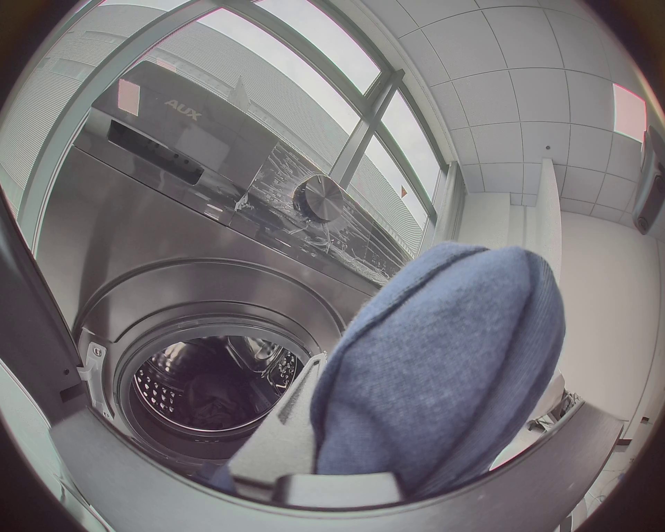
<question>Point (444, 176) is how far from the camera (cm)?</question>
<answer>208.5</answer>
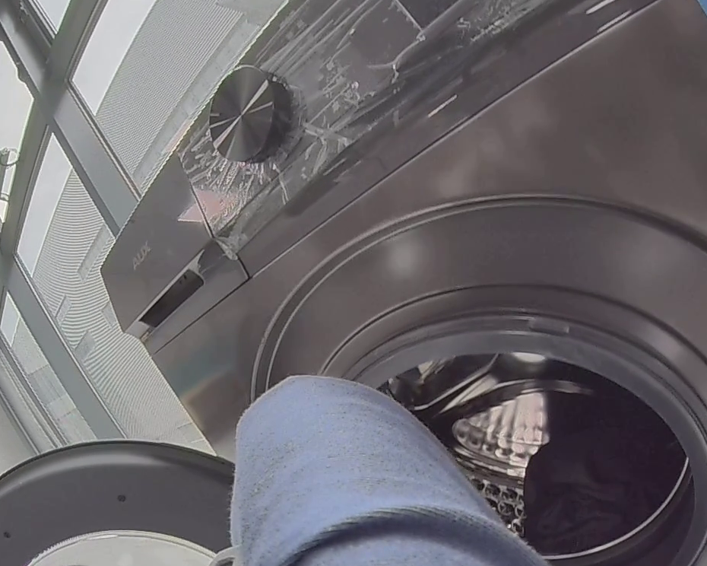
<question>Point (435, 201) is how far from the camera (cm)?</question>
<answer>21.7</answer>
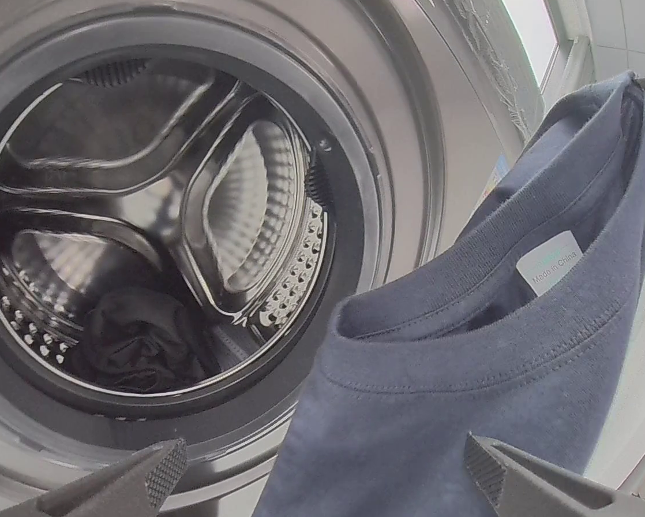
<question>Point (404, 248) is how far from the camera (cm)?</question>
<answer>26.8</answer>
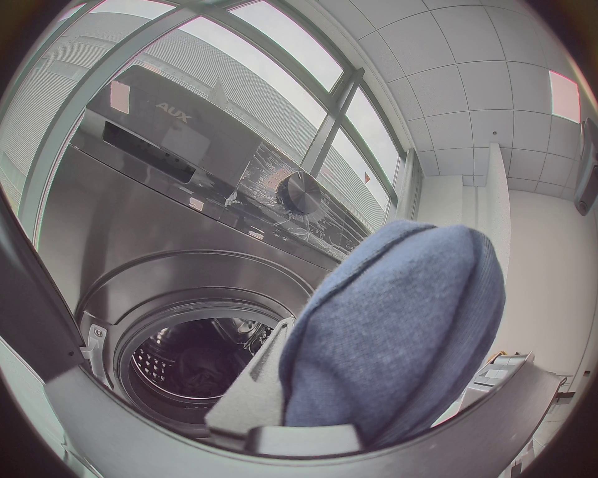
<question>Point (251, 154) is how far from the camera (cm)?</question>
<answer>17.5</answer>
